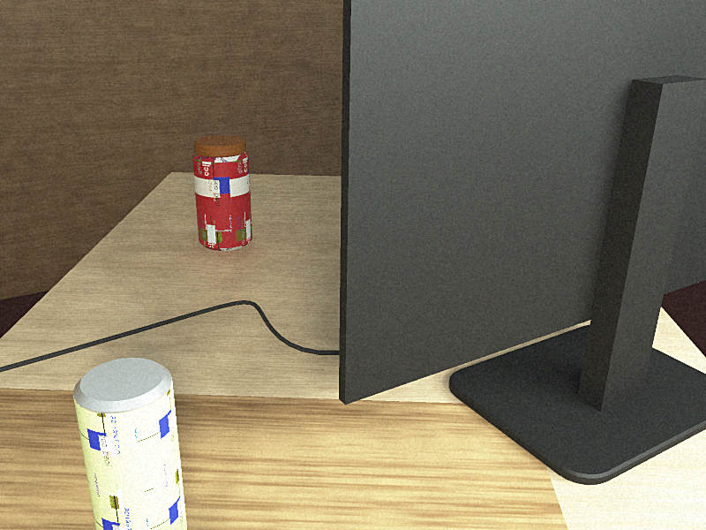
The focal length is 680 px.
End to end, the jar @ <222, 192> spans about 15.2 centimeters.
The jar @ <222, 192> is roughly 7.1 centimeters across.
